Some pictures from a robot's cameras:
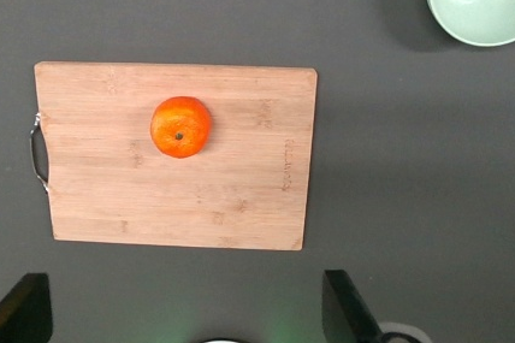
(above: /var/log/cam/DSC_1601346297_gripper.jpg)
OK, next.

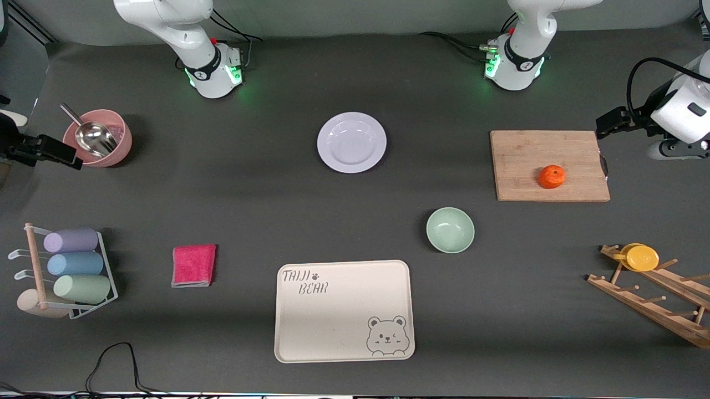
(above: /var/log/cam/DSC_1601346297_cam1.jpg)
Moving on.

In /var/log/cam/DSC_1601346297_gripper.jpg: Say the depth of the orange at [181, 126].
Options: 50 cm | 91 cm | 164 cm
50 cm
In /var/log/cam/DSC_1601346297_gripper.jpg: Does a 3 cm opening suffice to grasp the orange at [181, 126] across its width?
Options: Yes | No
No
